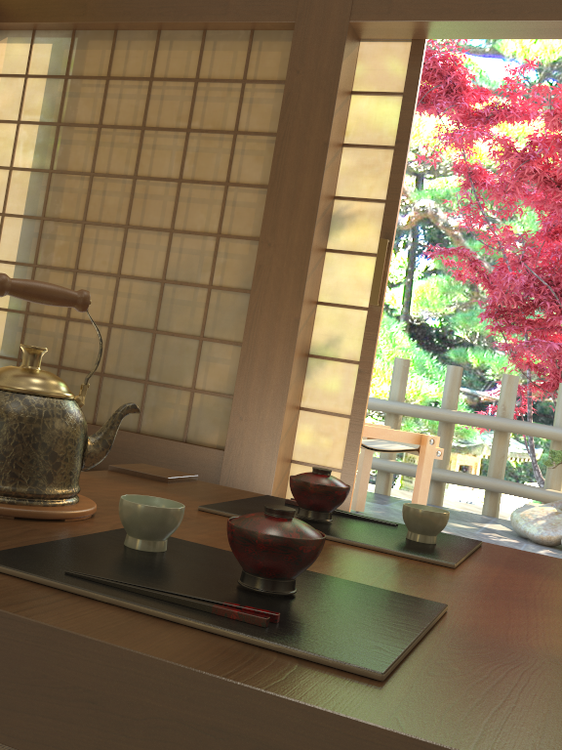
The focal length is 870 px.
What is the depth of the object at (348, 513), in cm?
152.8
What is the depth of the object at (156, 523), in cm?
97.3
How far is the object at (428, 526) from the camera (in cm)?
136.5
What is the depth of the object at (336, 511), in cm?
151.2
